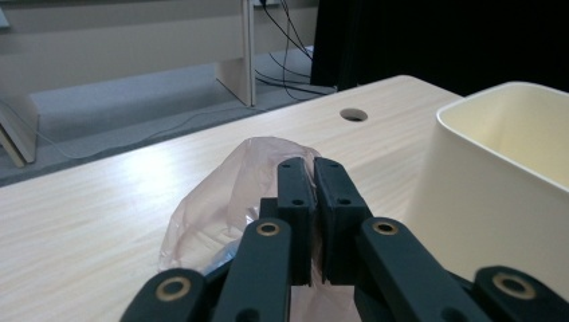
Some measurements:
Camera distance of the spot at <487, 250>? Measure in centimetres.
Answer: 21.8
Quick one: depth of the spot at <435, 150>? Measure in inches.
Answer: 8.9
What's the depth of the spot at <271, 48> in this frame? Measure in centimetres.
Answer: 170.6
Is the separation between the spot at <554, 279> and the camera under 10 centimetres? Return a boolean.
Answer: false
